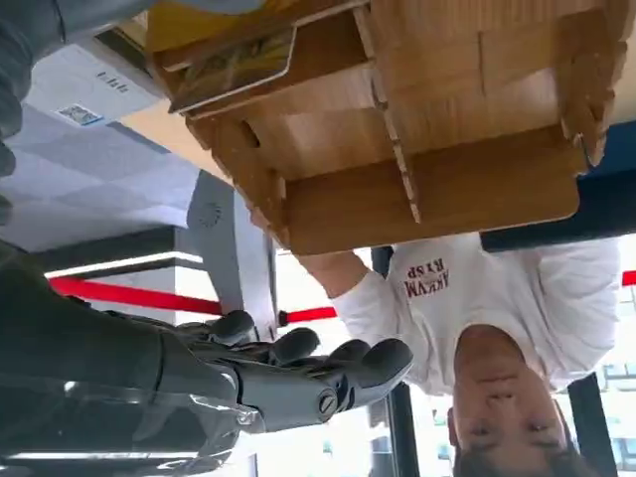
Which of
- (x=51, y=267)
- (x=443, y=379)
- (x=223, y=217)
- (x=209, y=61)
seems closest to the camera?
(x=209, y=61)

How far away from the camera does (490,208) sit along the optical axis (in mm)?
284

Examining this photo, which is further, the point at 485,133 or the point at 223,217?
the point at 223,217

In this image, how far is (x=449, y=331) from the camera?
837mm

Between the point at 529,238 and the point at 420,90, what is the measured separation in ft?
0.93

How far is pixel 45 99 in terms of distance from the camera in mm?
283

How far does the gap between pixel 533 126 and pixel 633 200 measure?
0.26m

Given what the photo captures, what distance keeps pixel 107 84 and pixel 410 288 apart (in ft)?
2.37

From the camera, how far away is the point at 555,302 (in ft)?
2.33

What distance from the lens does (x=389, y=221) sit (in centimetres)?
30.3

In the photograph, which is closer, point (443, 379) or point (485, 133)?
point (485, 133)

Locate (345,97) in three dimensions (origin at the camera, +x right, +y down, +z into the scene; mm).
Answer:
(15, -80, 246)

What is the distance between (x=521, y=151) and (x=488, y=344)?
570 mm

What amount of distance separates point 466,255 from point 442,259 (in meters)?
0.05

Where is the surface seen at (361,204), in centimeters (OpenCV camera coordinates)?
(3.1, -2.5, 31.3)

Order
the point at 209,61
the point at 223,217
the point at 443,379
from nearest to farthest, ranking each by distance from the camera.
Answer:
the point at 209,61 < the point at 443,379 < the point at 223,217

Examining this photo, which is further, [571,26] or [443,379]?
[443,379]

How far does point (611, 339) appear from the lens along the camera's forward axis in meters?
0.68

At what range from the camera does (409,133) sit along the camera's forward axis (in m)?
0.29

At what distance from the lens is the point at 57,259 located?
11.759 ft

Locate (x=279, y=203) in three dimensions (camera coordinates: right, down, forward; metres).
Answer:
(-0.030, -0.027, 0.328)

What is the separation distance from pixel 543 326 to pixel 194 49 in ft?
2.46

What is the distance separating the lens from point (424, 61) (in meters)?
0.23
